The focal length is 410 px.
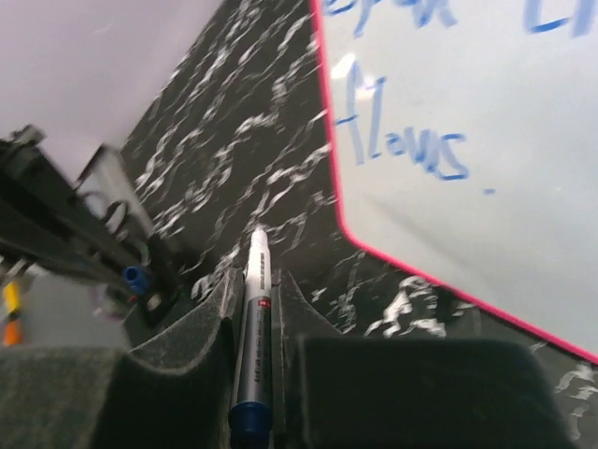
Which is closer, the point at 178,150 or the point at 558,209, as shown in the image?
the point at 558,209

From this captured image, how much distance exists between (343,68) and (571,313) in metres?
0.22

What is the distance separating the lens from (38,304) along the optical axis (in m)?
0.75

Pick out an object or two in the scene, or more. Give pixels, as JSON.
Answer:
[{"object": "grey marker", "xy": [254, 323]}]

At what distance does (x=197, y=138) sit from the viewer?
61.0 centimetres

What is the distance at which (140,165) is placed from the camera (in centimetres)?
68.0

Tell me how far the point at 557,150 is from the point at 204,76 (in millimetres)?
558

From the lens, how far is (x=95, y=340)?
2.004 ft

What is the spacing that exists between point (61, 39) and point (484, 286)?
0.69 metres

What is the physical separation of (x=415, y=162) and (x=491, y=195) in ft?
0.18

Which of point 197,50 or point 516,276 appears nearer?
point 516,276

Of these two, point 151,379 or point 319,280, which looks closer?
point 151,379

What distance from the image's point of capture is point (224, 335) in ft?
0.27

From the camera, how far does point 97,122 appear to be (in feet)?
2.40

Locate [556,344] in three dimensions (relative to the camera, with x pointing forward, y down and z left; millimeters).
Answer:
(299, 87, -186)

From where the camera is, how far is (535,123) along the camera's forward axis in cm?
21.7

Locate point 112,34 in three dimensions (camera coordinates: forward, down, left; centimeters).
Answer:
(65.9, -31.7, 31.1)

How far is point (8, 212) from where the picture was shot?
0.23m
